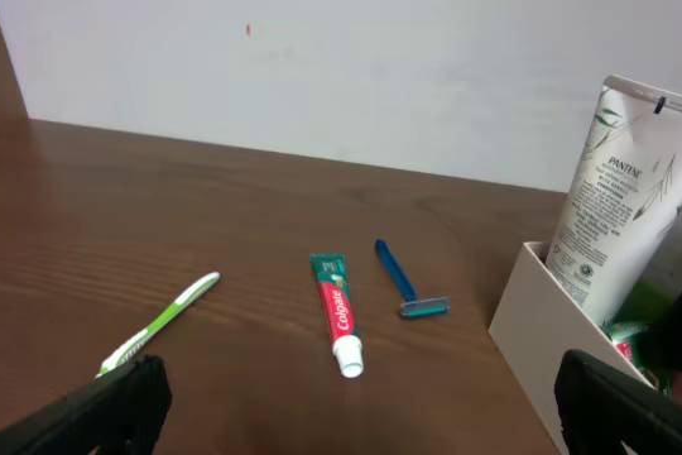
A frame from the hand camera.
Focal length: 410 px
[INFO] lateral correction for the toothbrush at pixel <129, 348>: left
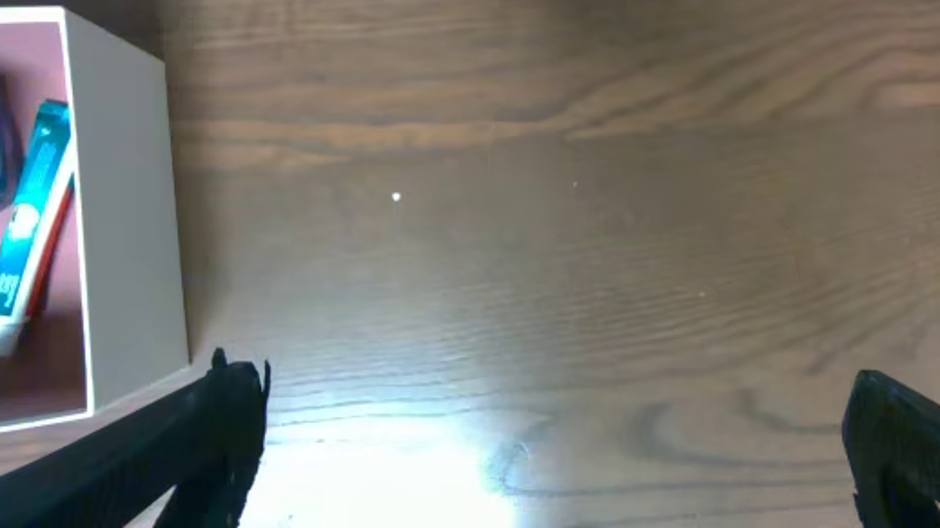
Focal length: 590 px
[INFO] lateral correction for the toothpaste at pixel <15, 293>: left
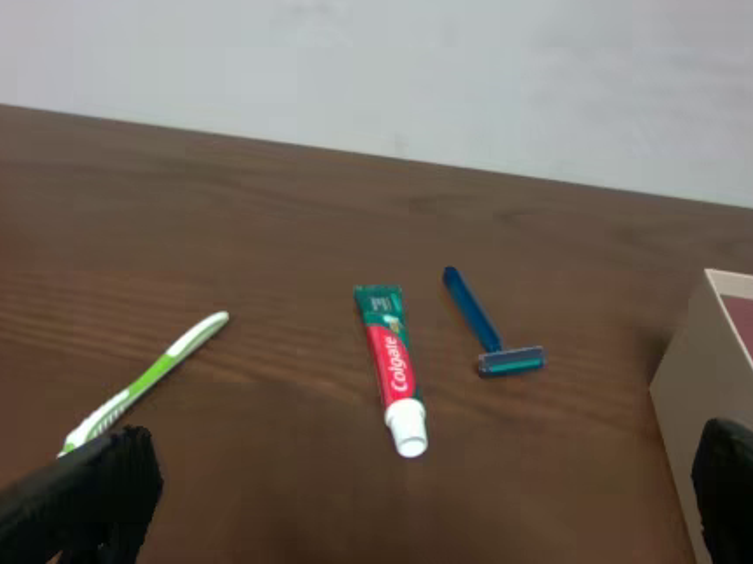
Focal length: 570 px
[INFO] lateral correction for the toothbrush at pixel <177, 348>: left
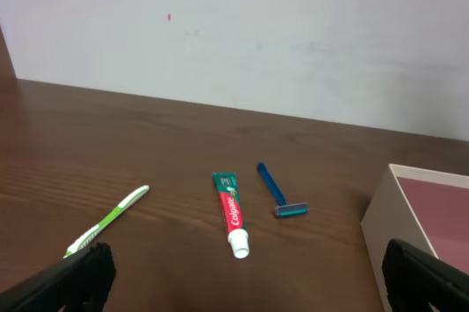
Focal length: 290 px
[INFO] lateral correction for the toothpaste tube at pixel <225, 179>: left
